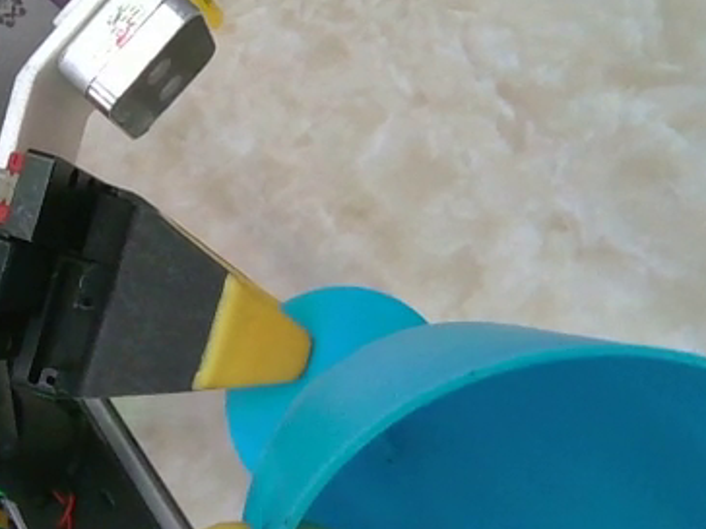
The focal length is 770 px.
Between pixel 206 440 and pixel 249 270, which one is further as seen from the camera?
pixel 249 270

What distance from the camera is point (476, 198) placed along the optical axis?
17.65 inches

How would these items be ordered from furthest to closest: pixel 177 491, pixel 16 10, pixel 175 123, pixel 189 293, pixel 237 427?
1. pixel 16 10
2. pixel 175 123
3. pixel 177 491
4. pixel 237 427
5. pixel 189 293

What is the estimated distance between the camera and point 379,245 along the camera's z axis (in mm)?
456

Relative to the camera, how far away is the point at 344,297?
0.245m

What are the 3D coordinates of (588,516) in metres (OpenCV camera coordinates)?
(0.042, 0.046, 0.144)

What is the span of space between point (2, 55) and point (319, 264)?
1.183 ft

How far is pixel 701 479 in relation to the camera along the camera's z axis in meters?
0.128

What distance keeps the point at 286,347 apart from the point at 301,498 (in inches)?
5.74

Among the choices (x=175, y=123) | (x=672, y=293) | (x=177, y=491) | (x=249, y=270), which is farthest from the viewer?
(x=175, y=123)

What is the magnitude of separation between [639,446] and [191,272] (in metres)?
0.125

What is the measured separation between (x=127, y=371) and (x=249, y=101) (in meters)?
0.352

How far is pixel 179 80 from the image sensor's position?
0.779ft

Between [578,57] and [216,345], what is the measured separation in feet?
1.100

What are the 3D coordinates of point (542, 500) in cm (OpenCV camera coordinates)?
(3.5, 4.4, 14.8)

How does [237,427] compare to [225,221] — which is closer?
[237,427]

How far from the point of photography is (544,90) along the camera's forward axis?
46.3 centimetres

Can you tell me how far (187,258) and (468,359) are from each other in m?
0.138

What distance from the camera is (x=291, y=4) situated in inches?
21.92

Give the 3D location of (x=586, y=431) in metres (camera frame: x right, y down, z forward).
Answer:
(0.041, 0.029, 0.140)

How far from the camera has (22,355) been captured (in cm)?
21.4

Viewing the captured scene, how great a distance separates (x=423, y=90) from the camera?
489 mm

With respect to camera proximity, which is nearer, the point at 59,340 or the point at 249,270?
the point at 59,340
